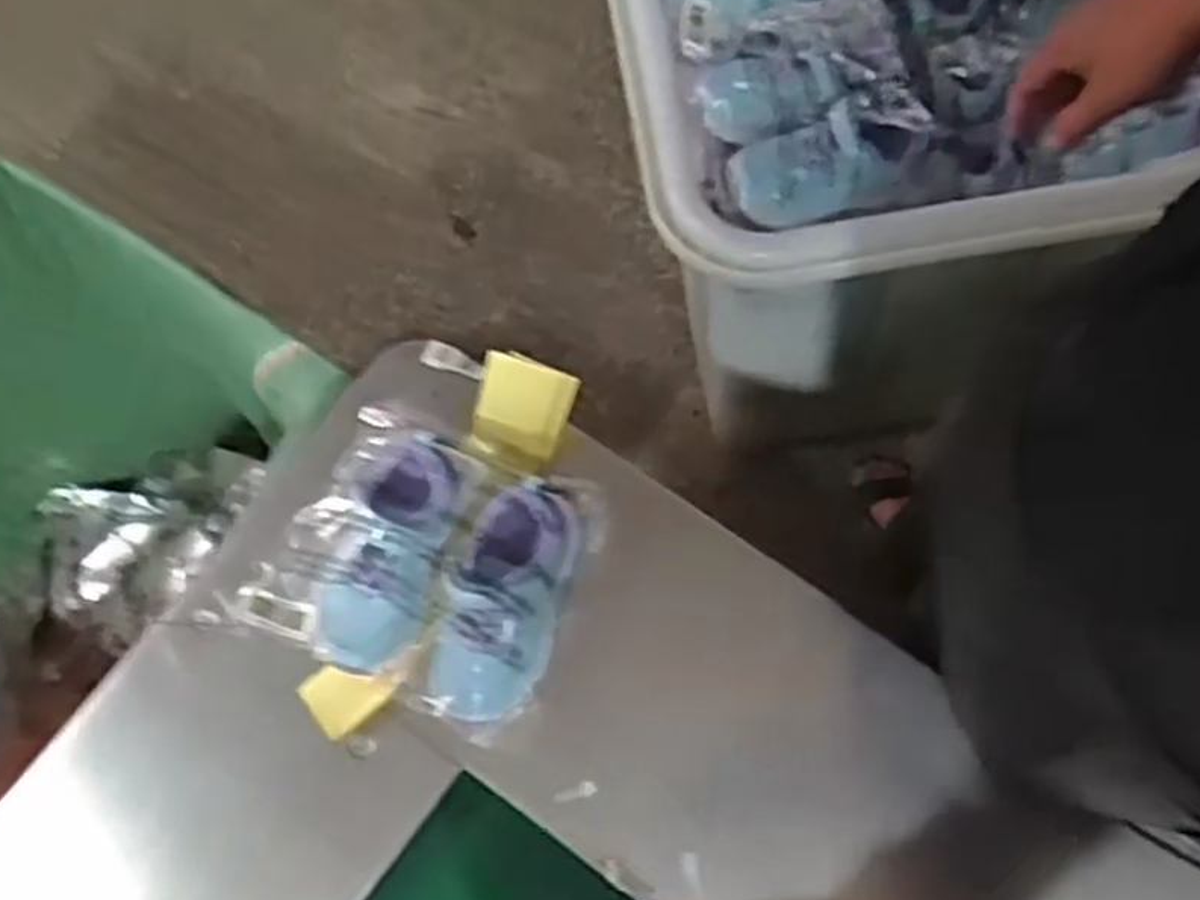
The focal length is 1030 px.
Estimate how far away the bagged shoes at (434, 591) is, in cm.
70.0
